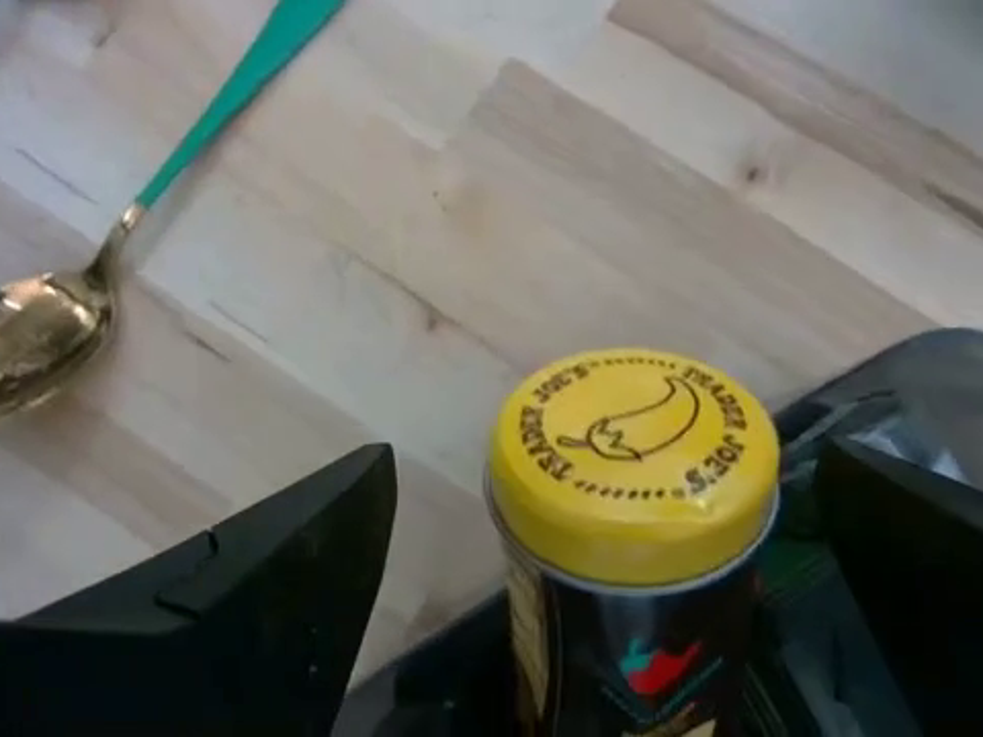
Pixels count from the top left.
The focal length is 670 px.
the grey foil pouch at x=973, y=441 lateral side: right
TCP to the grey foil pouch at x=973, y=441 along tool axis: 2.0 in
